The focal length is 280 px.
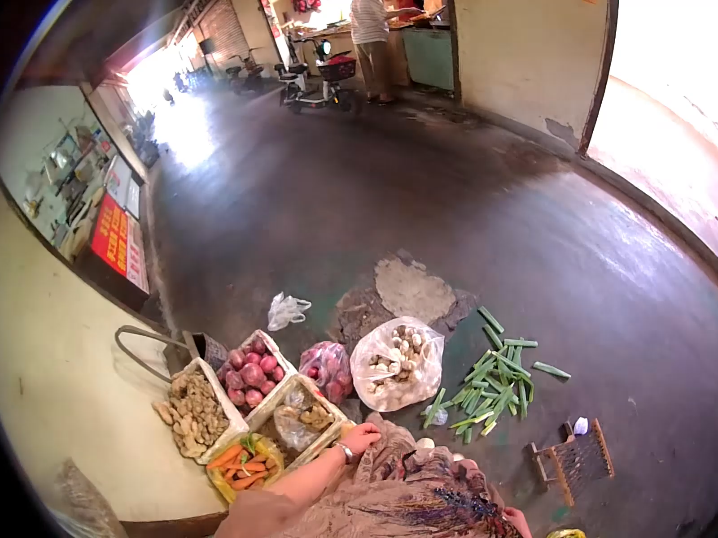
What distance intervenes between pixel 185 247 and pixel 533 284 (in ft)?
8.462

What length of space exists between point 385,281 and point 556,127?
68.74 inches

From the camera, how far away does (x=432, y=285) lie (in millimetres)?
1427

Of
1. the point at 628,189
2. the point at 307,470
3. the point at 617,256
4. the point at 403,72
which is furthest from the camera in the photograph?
the point at 403,72

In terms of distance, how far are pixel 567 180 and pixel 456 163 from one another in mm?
851

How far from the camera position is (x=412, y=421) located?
43.93 inches

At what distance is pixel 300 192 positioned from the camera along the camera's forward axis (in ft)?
6.611

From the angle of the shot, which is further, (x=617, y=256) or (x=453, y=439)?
(x=617, y=256)

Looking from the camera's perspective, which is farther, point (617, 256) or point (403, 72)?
point (403, 72)

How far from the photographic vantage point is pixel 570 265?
124.4 centimetres

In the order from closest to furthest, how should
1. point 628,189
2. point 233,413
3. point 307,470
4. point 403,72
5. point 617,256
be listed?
point 307,470, point 233,413, point 617,256, point 628,189, point 403,72

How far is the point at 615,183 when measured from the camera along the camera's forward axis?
131.3 centimetres

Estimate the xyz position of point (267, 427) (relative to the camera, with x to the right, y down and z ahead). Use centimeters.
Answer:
(-44.1, 71.9, 106.7)

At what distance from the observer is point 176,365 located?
1228mm

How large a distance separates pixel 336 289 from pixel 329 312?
0.142 meters

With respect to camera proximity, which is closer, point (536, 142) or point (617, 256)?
point (617, 256)

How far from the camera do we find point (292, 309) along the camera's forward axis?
1.534 meters

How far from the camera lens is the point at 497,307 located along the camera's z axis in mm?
1267

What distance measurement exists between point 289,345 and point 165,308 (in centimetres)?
118.4

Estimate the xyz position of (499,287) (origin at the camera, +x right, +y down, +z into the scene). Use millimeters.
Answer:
(743, 98, 1336)

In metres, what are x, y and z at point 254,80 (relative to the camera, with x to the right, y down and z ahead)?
(-2.127, -3.552, 4.088)

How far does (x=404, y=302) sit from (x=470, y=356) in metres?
0.443

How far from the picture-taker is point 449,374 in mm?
1162
